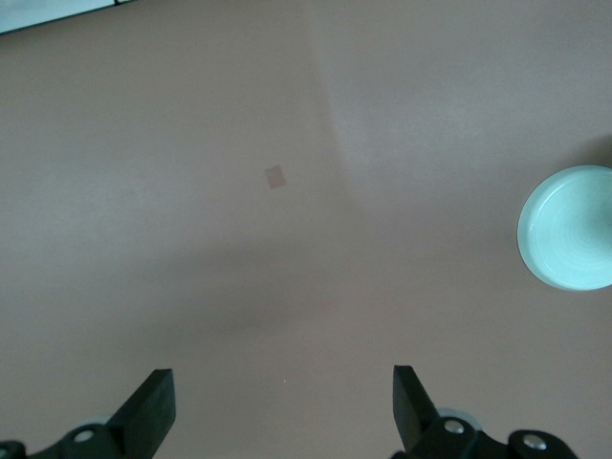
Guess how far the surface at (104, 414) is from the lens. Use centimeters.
About 60.8 cm
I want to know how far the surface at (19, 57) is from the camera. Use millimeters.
About 540 mm
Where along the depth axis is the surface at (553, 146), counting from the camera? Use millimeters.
About 515 mm
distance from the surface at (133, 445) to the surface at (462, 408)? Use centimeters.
About 58.1 cm
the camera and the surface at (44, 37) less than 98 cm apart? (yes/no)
Yes
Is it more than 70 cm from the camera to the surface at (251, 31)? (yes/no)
No
